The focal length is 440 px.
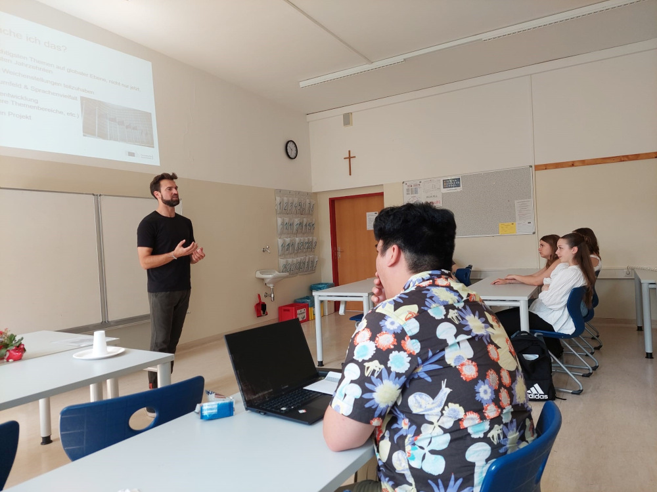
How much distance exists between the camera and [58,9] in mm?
3922

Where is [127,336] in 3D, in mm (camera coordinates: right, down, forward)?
(-2019, 909, 4391)

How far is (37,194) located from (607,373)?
496cm

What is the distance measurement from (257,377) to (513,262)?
5406 millimetres

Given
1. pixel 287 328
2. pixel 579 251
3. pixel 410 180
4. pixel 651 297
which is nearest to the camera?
pixel 287 328

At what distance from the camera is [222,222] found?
18.7ft

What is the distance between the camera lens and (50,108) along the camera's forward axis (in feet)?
12.4

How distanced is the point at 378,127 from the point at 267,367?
5.99 m

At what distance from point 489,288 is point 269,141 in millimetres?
4062

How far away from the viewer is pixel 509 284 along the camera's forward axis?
13.5 feet

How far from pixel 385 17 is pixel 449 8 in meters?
0.61

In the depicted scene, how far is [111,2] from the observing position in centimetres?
381

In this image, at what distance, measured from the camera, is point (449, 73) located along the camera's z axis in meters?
5.88

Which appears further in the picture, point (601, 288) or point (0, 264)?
point (601, 288)

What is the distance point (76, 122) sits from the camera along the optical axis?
13.1 ft

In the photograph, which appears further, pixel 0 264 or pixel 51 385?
pixel 0 264

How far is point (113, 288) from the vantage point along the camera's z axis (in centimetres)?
419

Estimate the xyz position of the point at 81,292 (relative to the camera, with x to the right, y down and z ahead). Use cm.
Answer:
(-221, 42, 392)

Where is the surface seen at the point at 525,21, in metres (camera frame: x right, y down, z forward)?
(2.06, -2.34, 4.56)

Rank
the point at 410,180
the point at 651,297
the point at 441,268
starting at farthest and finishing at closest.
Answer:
the point at 410,180
the point at 651,297
the point at 441,268

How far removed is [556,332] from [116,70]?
4.69 m

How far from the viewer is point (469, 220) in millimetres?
6234

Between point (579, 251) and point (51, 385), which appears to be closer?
point (51, 385)
